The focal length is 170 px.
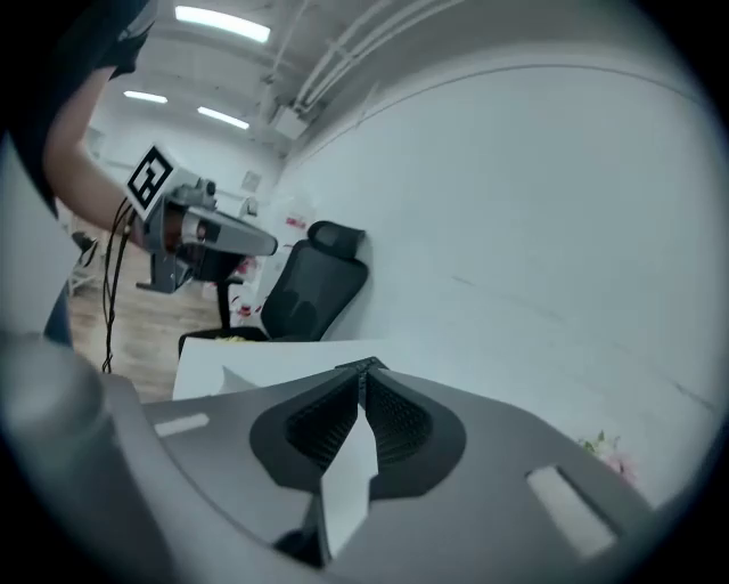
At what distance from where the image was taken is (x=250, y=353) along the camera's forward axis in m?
0.31

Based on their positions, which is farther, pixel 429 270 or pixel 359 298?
pixel 359 298

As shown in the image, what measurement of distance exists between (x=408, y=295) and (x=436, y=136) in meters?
0.73

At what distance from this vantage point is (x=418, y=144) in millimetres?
669

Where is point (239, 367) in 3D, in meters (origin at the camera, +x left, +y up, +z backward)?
(0.231, -0.150, -0.260)

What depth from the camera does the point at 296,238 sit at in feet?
4.58

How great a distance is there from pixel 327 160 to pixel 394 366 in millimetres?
1900

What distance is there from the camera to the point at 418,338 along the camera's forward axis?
0.54m

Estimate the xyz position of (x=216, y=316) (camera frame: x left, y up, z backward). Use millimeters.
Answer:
(1426, -287, -1350)

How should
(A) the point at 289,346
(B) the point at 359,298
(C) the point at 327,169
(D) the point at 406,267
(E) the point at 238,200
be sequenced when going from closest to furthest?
(A) the point at 289,346, (D) the point at 406,267, (B) the point at 359,298, (C) the point at 327,169, (E) the point at 238,200

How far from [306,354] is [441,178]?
74.3 cm

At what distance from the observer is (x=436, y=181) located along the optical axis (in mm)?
577

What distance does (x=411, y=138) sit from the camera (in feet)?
2.31

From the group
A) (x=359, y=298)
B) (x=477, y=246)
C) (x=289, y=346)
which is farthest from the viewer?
(x=359, y=298)

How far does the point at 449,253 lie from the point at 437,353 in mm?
312

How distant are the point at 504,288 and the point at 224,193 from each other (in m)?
5.70

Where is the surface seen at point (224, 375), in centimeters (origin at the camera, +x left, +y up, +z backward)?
(23.9, -15.3, -22.7)

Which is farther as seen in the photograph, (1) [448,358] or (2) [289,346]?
(1) [448,358]

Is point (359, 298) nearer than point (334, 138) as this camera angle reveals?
Yes

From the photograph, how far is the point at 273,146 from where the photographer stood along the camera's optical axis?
3711 millimetres

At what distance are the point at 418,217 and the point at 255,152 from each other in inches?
215.99

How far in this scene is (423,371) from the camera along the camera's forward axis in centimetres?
50.3

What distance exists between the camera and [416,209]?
0.63 metres
